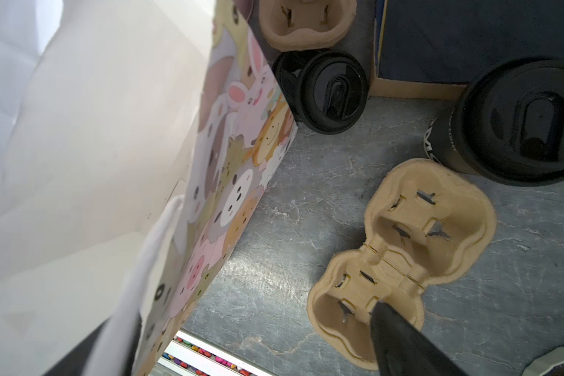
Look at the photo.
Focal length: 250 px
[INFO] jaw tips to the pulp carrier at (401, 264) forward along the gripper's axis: 13cm.
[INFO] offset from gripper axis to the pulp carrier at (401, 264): 15cm to the right, 11cm down.
